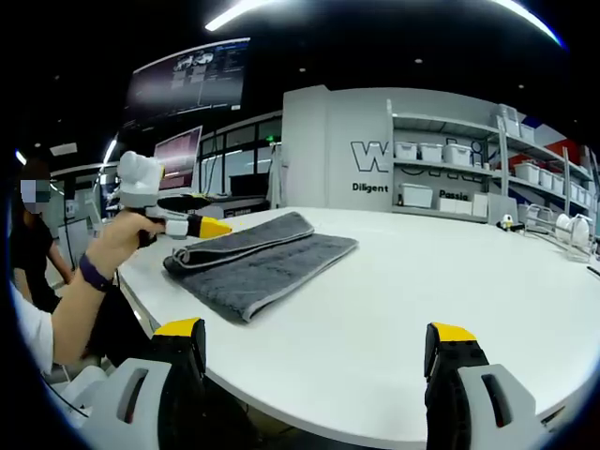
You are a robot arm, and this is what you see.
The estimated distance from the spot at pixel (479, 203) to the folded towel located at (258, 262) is 266 cm.
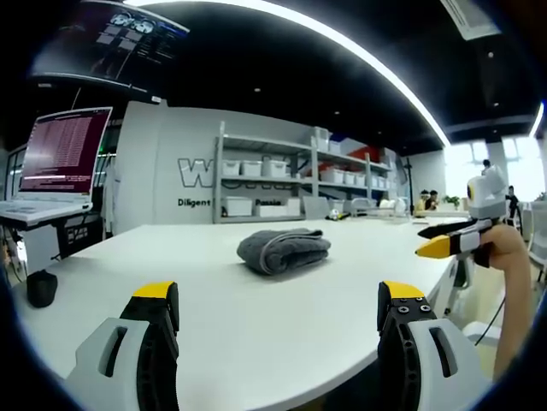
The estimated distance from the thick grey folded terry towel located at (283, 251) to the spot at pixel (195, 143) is 289 cm.
